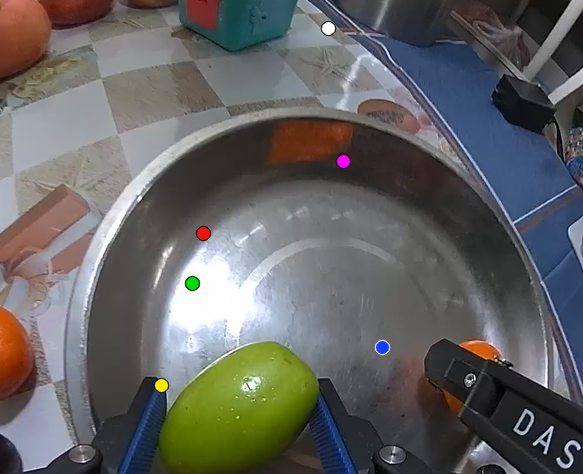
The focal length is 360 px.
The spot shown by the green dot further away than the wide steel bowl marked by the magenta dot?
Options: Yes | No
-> No
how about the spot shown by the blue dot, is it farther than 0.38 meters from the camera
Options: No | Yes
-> No
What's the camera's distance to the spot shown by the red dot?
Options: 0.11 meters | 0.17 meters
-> 0.17 meters
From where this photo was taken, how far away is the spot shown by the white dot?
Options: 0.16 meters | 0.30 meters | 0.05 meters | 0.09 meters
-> 0.30 meters
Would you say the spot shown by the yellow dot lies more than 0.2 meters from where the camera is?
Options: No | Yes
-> No
